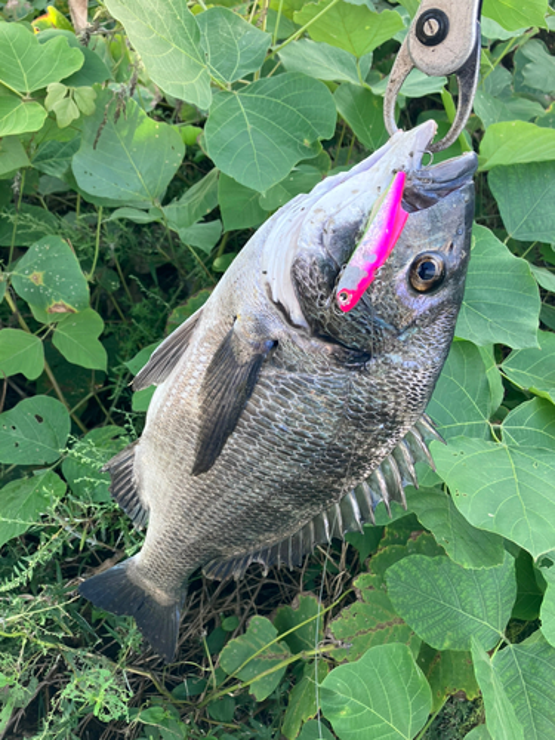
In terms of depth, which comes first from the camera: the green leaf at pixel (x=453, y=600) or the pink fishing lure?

the pink fishing lure

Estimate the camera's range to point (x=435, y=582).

62.9 cm

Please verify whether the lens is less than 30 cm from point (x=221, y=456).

no

